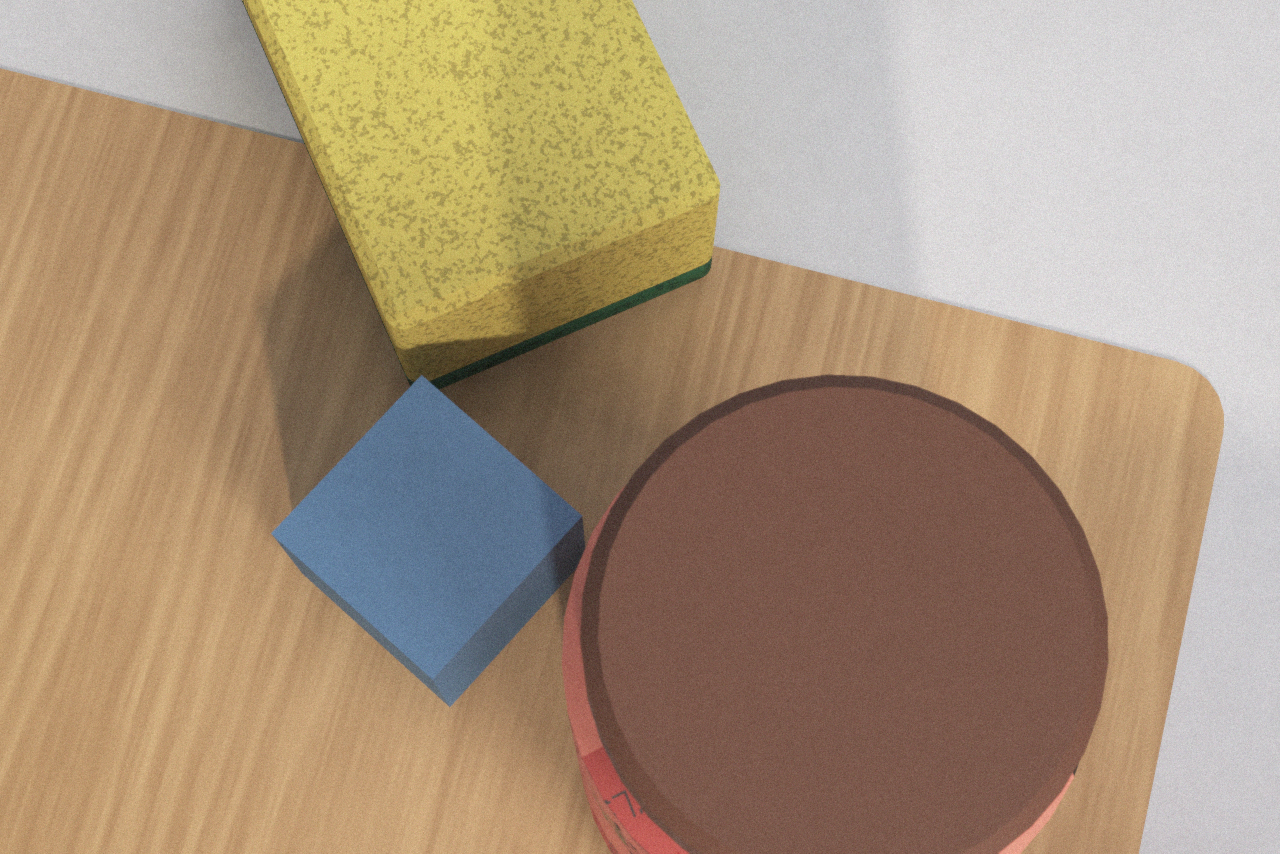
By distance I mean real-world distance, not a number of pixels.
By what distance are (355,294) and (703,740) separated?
0.161 metres

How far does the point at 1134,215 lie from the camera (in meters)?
0.382

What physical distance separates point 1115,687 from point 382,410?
13.0 cm

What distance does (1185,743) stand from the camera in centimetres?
35.9

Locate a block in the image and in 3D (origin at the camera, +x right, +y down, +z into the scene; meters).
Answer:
[434, 540], at (-0.031, 0.017, 0.332)

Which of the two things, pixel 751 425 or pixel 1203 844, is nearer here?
pixel 751 425

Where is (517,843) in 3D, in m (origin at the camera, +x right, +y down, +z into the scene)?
(-0.020, 0.067, 0.354)

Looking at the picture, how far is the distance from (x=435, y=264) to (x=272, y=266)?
0.174ft

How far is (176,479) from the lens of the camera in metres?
0.368

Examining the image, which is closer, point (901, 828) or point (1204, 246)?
point (901, 828)

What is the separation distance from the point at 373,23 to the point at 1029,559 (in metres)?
0.155

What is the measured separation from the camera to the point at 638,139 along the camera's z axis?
34.1 cm

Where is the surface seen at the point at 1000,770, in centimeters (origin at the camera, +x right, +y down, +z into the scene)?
(3.8, 3.7, 23.5)

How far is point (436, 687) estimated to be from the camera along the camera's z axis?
13.30 inches

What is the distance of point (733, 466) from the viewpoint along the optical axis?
0.799 feet

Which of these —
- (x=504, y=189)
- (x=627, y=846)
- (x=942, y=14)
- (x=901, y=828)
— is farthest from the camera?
(x=942, y=14)

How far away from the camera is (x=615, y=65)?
1.127 feet

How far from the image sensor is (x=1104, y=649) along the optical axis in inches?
9.46
